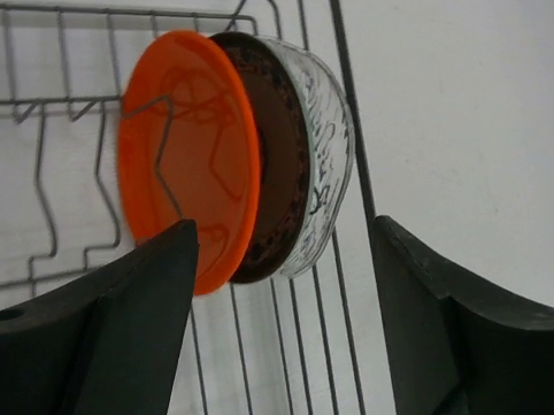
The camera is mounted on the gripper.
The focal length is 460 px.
Compared with the spot now at the image centre, does the dish rack at column 44, row 16 slip out of the picture earlier or later when the camera turns left? Later
From which side should air be blown at the orange plate at column 185, row 82 to move it toward the photo's middle, left or right? Left
